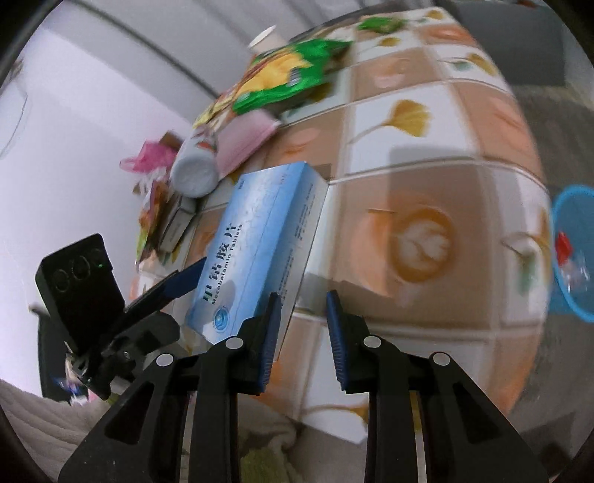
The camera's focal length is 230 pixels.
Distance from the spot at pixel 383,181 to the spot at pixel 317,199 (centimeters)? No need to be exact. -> 5
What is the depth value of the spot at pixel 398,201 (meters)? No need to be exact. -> 0.13
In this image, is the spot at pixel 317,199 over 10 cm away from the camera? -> yep
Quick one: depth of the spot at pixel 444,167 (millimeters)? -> 115
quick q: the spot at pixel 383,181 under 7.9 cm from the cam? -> nope
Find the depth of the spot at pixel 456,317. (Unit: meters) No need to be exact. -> 0.09
